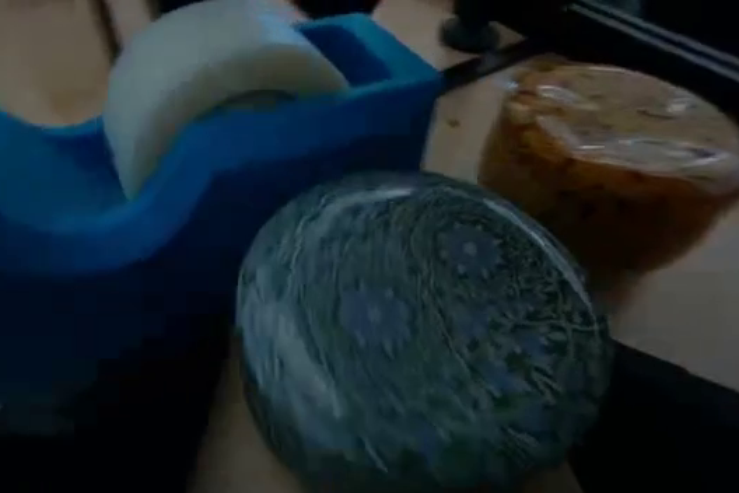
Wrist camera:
What is the round patterned tin @ <419, 329>'s position relative to the fingertips, in the tool frame in inches?

right by 0.1 in / up by 0.9 in / back by 1.5 in

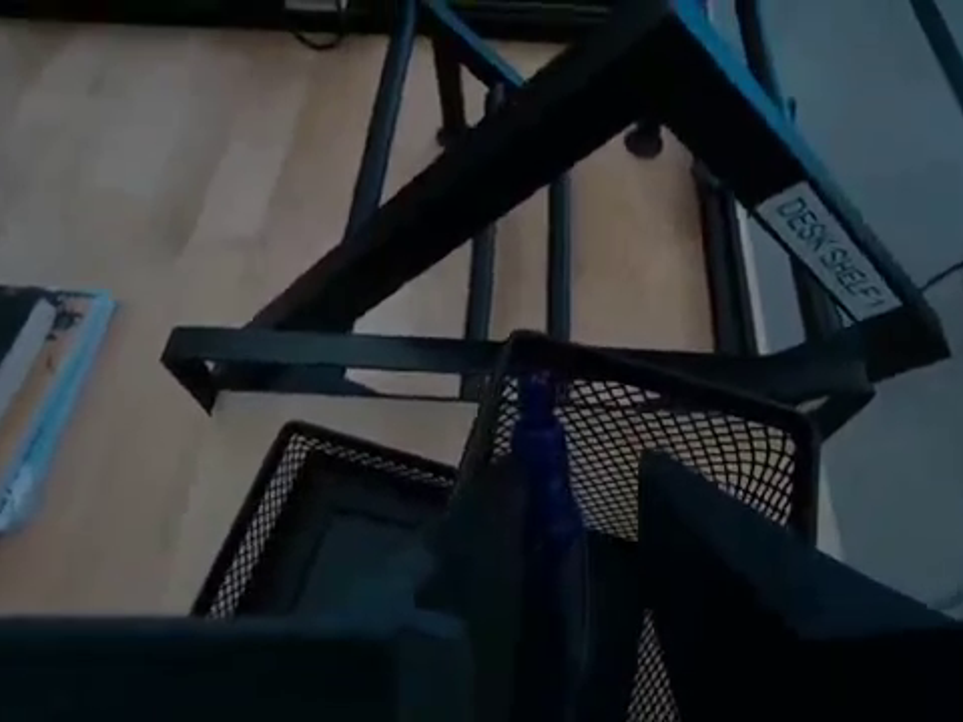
What is the blue pen @ <542, 452>'s position relative to the fingertips, in the tool frame in inches?

left by 0.2 in / up by 0.2 in / back by 0.1 in

